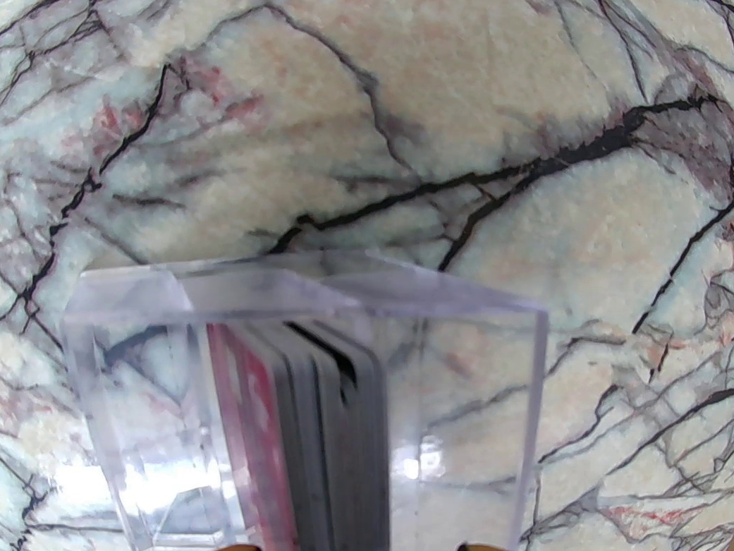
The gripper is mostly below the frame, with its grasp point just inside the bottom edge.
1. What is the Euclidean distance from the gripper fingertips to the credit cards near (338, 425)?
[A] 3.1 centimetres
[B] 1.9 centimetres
A
